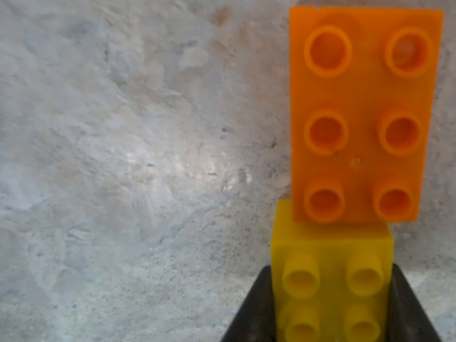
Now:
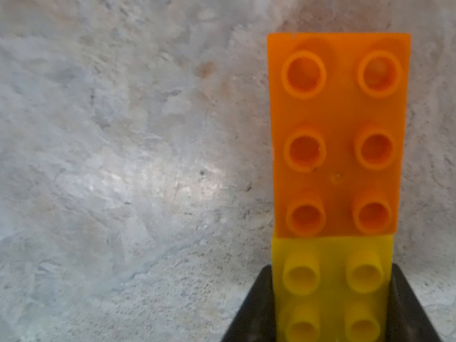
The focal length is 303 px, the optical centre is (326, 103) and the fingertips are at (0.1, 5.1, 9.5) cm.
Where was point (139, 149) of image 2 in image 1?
[158, 107]
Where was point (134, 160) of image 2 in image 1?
[154, 119]
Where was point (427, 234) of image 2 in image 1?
out of view
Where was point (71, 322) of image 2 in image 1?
[104, 288]
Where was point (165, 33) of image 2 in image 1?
out of view
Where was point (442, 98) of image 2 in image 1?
out of view
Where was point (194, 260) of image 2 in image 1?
[221, 223]
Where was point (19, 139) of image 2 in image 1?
[37, 101]
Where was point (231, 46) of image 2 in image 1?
out of view
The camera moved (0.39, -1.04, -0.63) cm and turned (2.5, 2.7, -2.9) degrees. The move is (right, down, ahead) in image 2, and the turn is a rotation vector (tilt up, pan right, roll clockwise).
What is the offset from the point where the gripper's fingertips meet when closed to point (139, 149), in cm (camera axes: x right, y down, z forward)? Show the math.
Match in image 1: (158, 107)
Lens distortion: small
Corrected for the turn = (158, 107) rotated by (-2.5, -2.7, 2.9) degrees = (138, 111)
Shift in y = 111 - 149 = -38 px
Pixels from centre = 111 - 103 = 8 px
Depth = (focal length · move down - pixels from centre · move ahead) / shift = (303 · (-1.04) - 8 · (-0.63)) / (-38) = (-315.12 - (-5.04)) / (-38) = -310.08 / (-38) = 8.2 cm
Right of the camera = (x - centre x) · depth / focal length = (139 - 326) · 8.2 / 303 = -5.1 cm
Down from the camera = (y - centre y) · depth / focal length = (149 - 103) · 8.2 / 303 = 1.2 cm
From the fingertips = (right, down, depth) - fingertips = (-5.1, 1.2, 8.2) - (0.1, 5.1, 9.5) = (-5.2, -3.9, -1.3) cm
Between the fingers? no
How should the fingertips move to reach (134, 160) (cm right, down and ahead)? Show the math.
Match in image 1: (154, 119)
Lens distortion: small
Corrected for the turn = (154, 119) rotated by (-2.5, -2.7, 2.9) degrees = (133, 124)
Shift in y = 124 - 160 = -36 px
Pixels from centre = 124 - 103 = 21 px
Depth = (focal length · move down - pixels from centre · move ahead) / shift = (303 · (-1.04) - 21 · (-0.63)) / (-36) = (-315.12 - (-13.23)) / (-36) = -301.89 / (-36) = 8.4 cm
Right of the camera = (x - centre x) · depth / focal length = (134 - 326) · 8.4 / 303 = -5.3 cm
Down from the camera = (y - centre y) · depth / focal length = (160 - 103) · 8.4 / 303 = 1.6 cm
From the fingertips = (right, down, depth) - fingertips = (-5.3, 1.6, 8.4) - (0.1, 5.1, 9.5) = (-5.4, -3.5, -1.1) cm
Between the fingers? no
